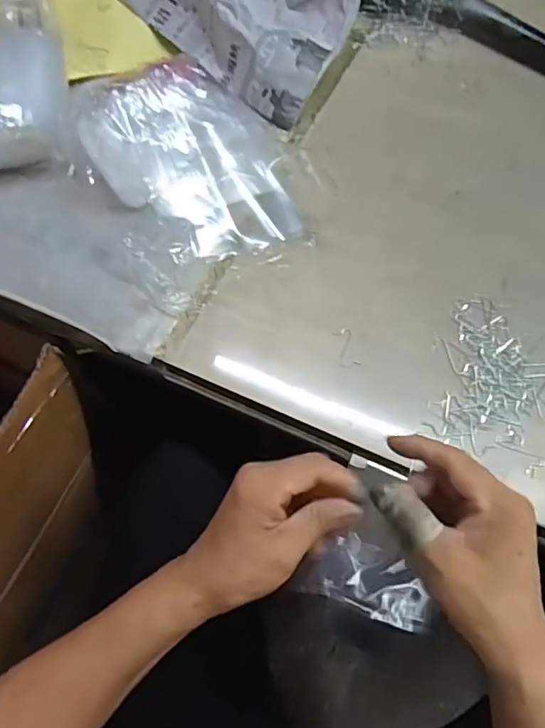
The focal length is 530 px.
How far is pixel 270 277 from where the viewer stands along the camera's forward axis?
0.471m

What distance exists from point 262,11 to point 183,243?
0.914ft

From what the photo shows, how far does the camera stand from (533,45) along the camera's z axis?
1.879ft

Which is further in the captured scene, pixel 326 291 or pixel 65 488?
pixel 65 488

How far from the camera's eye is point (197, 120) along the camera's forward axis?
54.1 cm

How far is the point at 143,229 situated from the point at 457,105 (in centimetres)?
35.9

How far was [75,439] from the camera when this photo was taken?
555mm

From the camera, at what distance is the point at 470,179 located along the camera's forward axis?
519mm

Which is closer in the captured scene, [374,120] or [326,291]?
[326,291]

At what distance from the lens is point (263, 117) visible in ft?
1.814

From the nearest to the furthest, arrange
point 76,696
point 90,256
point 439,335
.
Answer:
point 76,696 → point 439,335 → point 90,256

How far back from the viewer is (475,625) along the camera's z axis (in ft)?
0.936

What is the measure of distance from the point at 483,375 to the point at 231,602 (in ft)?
0.838

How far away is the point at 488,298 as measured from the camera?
452mm

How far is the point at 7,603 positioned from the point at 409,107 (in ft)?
2.169

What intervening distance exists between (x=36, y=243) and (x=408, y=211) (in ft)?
1.153

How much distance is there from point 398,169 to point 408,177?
0.047 feet

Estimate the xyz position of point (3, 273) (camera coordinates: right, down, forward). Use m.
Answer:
(-0.242, -0.082, 0.479)

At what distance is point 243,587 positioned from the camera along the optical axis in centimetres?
31.5

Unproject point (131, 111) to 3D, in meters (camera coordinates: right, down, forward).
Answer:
(-0.142, -0.254, 0.535)

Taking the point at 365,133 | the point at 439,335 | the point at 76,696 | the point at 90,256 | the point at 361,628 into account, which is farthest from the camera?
the point at 361,628

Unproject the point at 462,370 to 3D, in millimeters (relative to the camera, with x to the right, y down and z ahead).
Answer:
(152, 5, 425)

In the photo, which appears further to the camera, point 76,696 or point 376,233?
point 376,233
